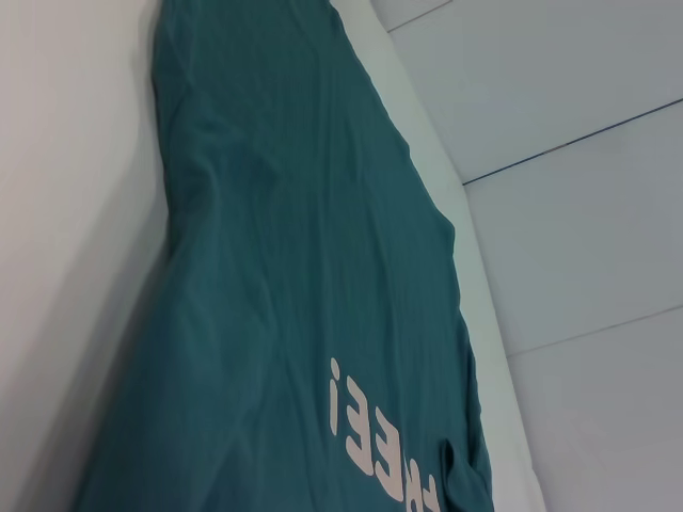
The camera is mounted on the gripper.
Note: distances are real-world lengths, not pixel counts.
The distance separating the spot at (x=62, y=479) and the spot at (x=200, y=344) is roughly 6 centimeters.
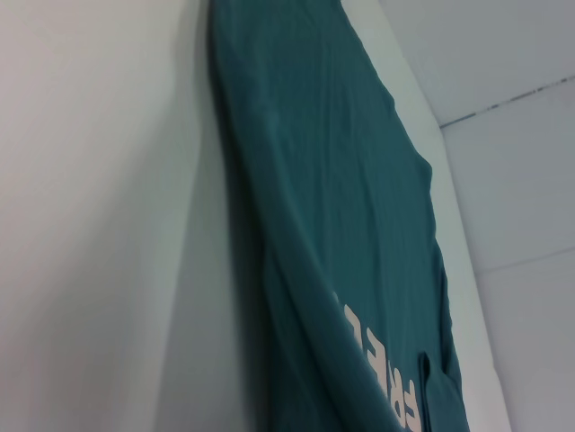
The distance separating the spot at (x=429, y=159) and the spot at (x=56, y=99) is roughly 86 centimeters.
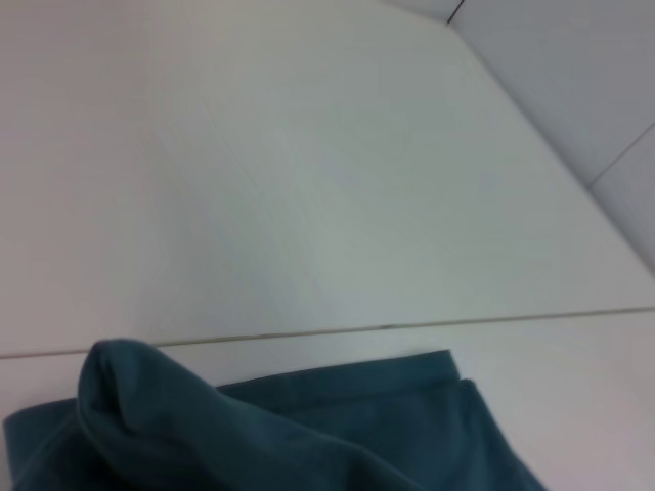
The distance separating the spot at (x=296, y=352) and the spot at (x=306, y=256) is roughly 10 centimeters.
